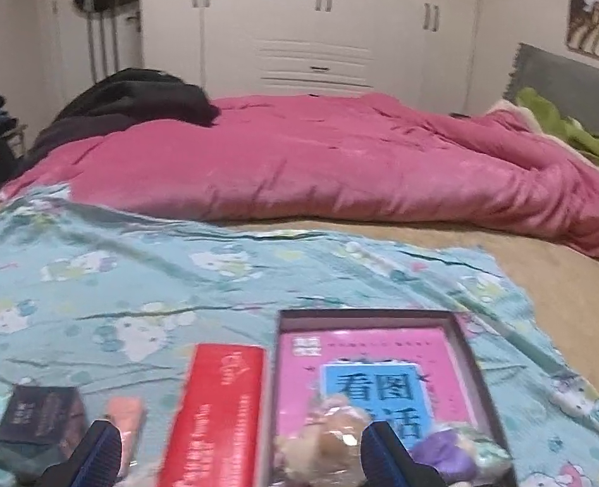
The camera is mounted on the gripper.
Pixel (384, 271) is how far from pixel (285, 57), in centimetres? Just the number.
235.3
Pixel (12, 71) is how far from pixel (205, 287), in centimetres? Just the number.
286.4
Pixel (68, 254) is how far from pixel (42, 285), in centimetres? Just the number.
8.6
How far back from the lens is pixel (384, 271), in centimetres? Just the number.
60.4
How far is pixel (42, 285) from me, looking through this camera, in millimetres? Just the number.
491
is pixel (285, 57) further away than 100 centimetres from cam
Yes.
